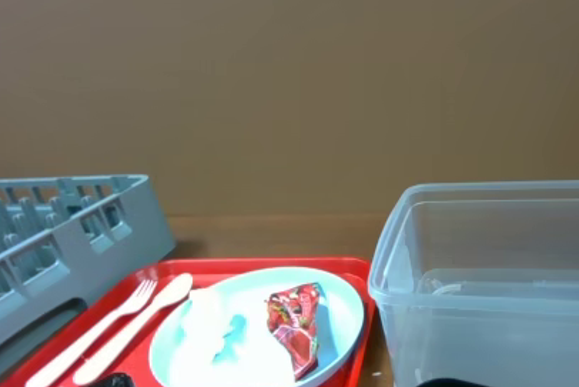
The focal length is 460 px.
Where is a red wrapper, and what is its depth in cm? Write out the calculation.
Position in the image: (293, 304)
Edge pixels: (271, 331), (315, 331)
Apparent size = 315 − 271 = 44 px
True size ≈ 3.9 cm
Depth = focal length × true size / apparent size = 460 × 3.9 / 44 = 40.8 cm
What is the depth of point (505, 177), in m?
0.586
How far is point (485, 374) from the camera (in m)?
0.283
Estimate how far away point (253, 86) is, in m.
0.608
